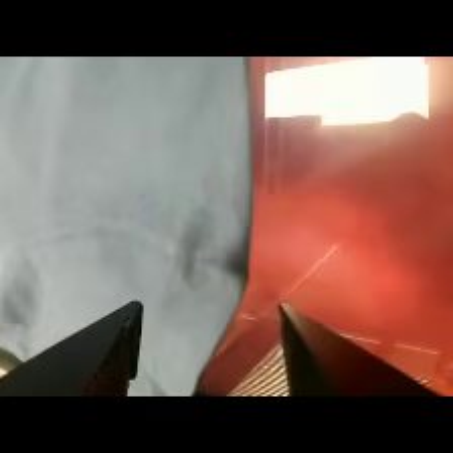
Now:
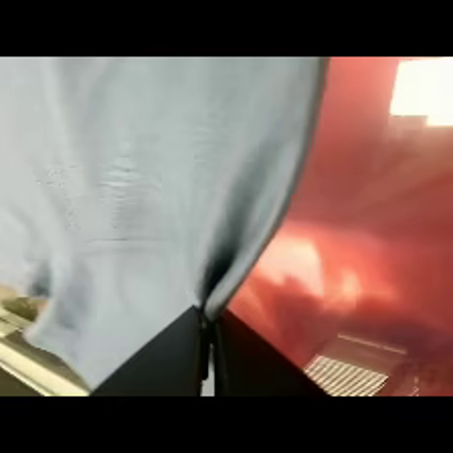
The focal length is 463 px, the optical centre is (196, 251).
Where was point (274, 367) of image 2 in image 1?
on the gripper
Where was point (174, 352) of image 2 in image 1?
on the gripper
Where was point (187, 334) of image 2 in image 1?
on the gripper
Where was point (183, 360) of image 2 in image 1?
on the gripper
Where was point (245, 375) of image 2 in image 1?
on the gripper
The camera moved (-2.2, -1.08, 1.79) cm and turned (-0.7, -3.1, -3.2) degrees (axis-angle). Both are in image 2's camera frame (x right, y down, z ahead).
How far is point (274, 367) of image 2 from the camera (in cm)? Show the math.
In image 1: it moves with the camera, so can't triangulate
Depth by eye ≈ 11.2 cm
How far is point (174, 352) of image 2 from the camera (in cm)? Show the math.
In image 1: it moves with the camera, so can't triangulate
Depth by eye ≈ 11.9 cm
